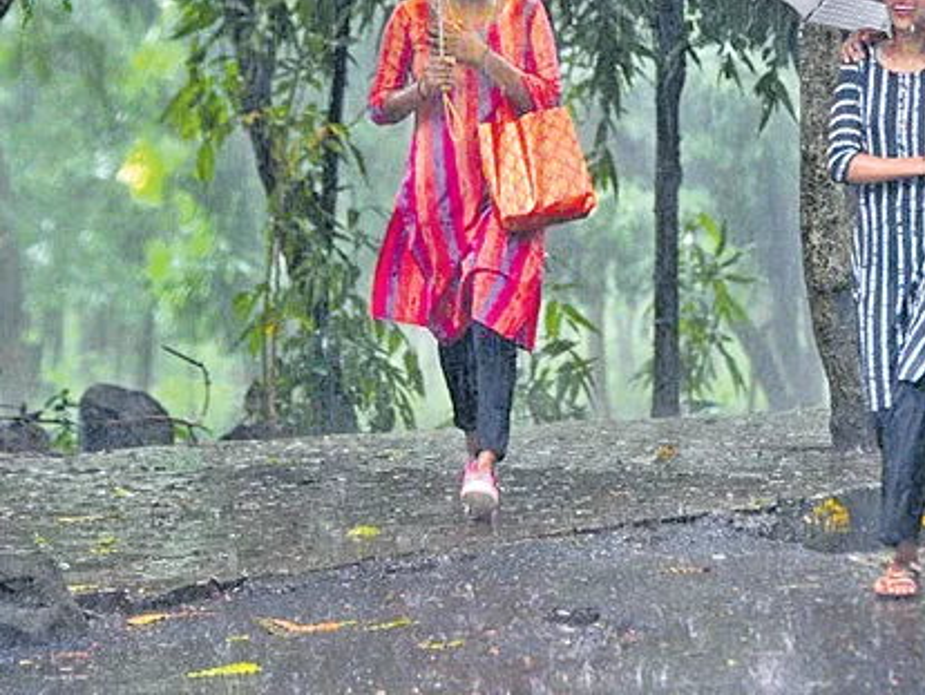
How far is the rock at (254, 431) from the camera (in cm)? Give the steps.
Edges: (220, 436), (290, 435)
Physical span ~ 36.2 cm
Span in the image = sqrt((290 - 220)**2 + (436 - 435)**2) = 70 px
Focal length ~ 5530 px
Distance = focal length * physical span / span in the image = 5530 * 36.2 / 70 = 2859.8 cm
